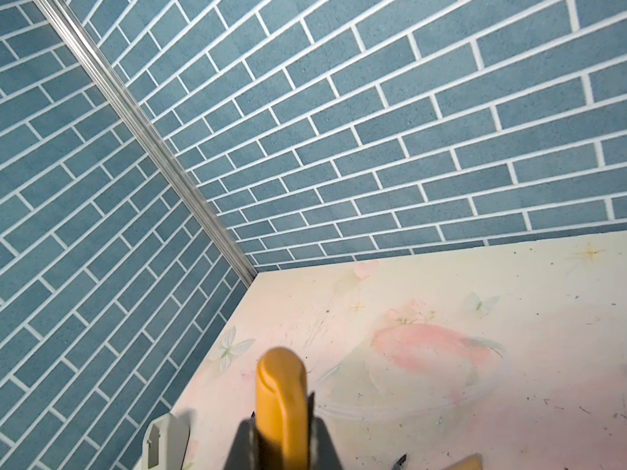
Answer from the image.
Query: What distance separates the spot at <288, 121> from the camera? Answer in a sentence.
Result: It's about 62.8 centimetres away.
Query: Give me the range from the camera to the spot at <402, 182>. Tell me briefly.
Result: 61.8 centimetres from the camera.
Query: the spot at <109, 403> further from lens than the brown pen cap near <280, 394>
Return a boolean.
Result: true
